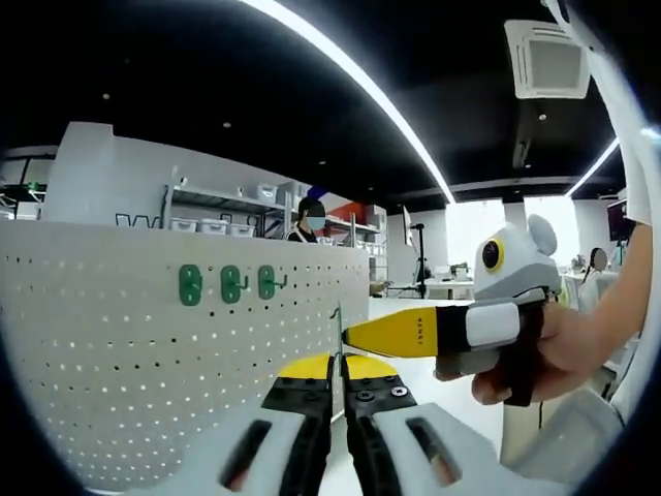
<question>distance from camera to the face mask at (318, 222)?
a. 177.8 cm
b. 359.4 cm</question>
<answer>a.</answer>
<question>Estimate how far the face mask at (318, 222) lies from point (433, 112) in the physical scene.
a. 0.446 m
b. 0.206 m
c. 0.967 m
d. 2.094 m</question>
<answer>d.</answer>
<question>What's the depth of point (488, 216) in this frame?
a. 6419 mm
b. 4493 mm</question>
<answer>b.</answer>
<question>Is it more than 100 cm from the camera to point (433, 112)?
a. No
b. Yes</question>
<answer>b.</answer>
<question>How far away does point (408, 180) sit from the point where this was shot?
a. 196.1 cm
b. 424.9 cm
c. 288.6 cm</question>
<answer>b.</answer>
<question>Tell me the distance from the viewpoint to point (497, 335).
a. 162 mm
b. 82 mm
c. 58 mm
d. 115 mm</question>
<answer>b.</answer>
